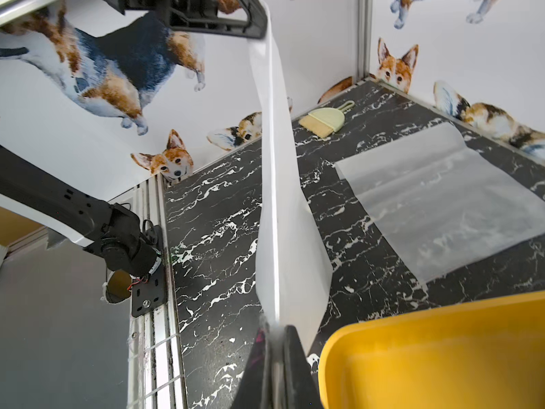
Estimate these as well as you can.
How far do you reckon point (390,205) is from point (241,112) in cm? Around 49.9 cm
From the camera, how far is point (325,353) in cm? Around 26.3 cm
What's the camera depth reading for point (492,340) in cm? Around 27.3 cm
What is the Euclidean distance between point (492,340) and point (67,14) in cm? Around 86.3 cm
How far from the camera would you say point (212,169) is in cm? Around 66.5 cm
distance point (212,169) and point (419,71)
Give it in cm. Around 60.1 cm
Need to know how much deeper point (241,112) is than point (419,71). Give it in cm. Around 13.1 cm
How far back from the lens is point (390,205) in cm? Around 43.4 cm
